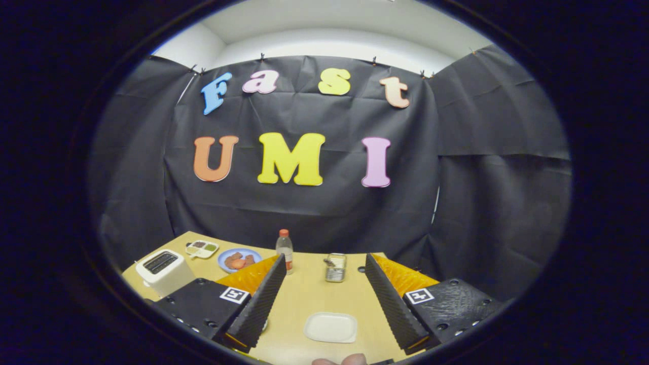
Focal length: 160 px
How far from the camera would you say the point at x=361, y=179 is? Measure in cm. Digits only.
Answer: 85.7
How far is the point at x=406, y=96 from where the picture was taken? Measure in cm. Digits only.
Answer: 83.3
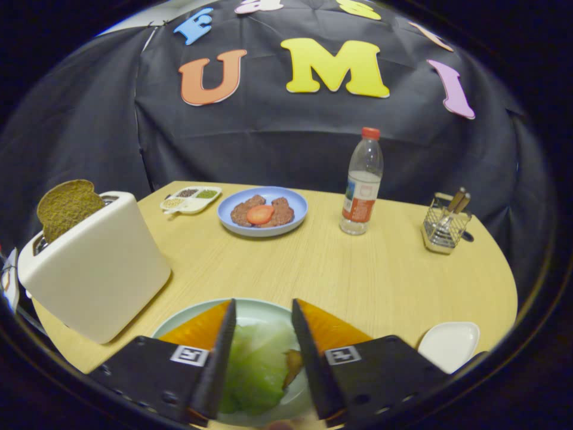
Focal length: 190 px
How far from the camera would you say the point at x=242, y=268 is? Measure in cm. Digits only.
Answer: 30.0
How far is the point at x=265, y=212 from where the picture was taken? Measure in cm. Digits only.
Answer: 41.7
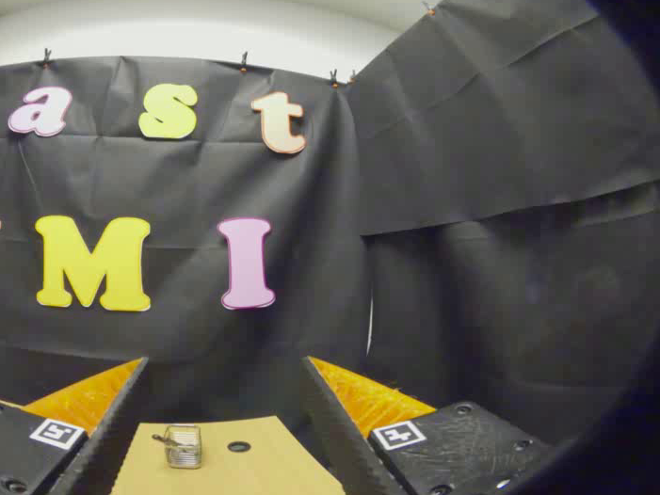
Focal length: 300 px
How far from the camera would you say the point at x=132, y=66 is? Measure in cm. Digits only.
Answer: 72.4
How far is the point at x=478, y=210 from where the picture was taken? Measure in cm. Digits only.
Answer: 69.7
